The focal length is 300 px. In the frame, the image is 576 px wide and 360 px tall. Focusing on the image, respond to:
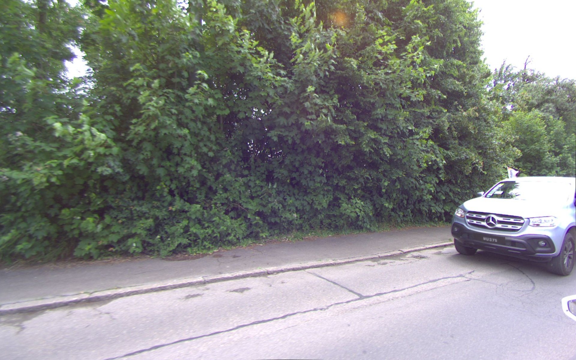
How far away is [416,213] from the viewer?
10277 millimetres

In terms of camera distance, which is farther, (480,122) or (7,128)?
(480,122)

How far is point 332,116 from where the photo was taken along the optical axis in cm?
702

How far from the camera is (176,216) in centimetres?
586

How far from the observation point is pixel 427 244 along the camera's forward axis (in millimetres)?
7291

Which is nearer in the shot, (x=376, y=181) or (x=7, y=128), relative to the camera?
(x=7, y=128)

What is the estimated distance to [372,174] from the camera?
27.9ft

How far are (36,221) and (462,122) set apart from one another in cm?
1132

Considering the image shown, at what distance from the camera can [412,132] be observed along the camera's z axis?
9.76m

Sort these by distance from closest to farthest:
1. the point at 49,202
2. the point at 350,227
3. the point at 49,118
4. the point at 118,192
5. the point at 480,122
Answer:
the point at 49,118 < the point at 49,202 < the point at 118,192 < the point at 350,227 < the point at 480,122

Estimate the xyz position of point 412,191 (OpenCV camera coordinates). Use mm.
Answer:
(4132, 306, 9956)

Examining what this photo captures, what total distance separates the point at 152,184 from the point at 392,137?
20.5 ft

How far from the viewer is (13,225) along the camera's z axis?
475 centimetres

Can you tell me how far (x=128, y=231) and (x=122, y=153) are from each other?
1.36 m

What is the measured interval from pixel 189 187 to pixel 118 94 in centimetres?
215

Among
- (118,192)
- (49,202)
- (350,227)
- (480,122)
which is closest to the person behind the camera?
(49,202)

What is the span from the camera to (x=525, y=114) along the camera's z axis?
18761mm

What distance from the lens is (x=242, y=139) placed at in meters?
7.53

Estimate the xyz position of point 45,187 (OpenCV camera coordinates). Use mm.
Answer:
(-3868, 82, 4660)

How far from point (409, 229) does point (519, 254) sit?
9.00ft

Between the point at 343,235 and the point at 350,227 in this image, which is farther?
the point at 350,227

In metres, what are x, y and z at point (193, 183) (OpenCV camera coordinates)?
(-1.99, 0.02, 6.07)

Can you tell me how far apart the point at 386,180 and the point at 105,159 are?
664 cm
